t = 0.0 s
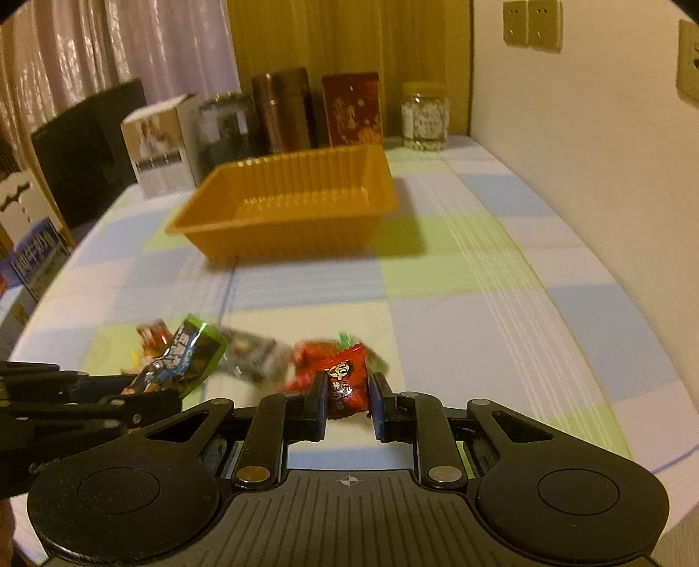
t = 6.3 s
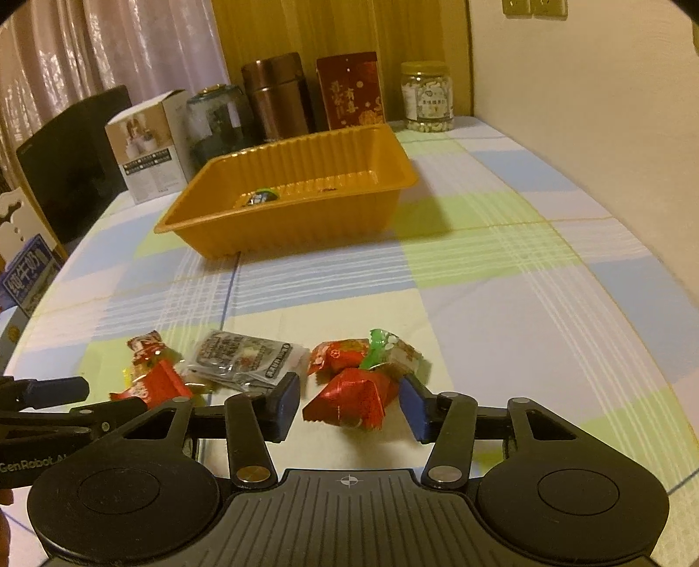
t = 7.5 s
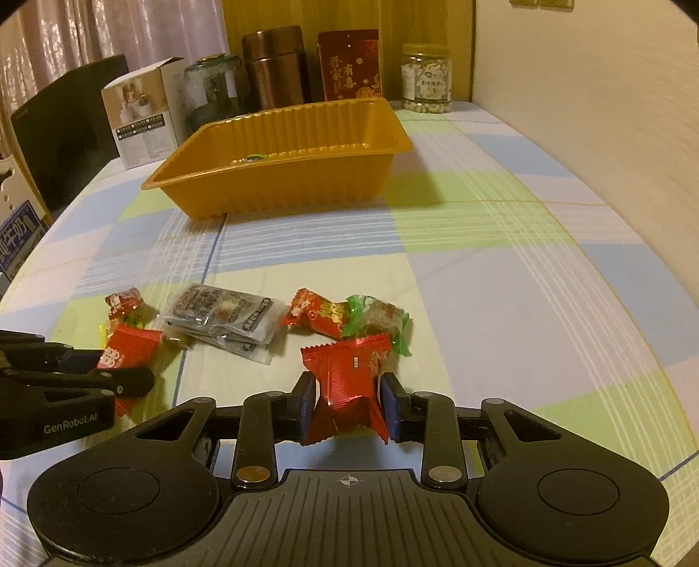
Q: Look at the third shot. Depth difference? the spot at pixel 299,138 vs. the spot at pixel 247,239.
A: 0.124 m
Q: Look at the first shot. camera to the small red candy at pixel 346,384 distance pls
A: 0.134 m
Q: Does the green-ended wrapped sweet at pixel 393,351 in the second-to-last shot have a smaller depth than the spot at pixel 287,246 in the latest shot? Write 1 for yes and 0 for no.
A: 1
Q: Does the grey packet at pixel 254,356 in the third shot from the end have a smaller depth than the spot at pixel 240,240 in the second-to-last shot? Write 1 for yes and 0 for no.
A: 1
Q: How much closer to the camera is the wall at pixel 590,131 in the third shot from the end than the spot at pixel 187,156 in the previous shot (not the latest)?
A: 0.218 m
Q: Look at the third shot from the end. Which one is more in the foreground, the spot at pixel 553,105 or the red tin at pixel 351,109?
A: The spot at pixel 553,105
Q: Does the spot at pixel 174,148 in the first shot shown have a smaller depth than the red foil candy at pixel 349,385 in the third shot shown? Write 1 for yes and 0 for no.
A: 0
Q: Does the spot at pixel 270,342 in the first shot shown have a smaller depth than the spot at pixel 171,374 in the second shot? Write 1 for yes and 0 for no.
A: 0
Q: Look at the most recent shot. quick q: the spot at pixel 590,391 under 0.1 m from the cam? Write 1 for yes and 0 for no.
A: 0
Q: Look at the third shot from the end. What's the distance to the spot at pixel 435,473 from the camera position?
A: 0.057 m
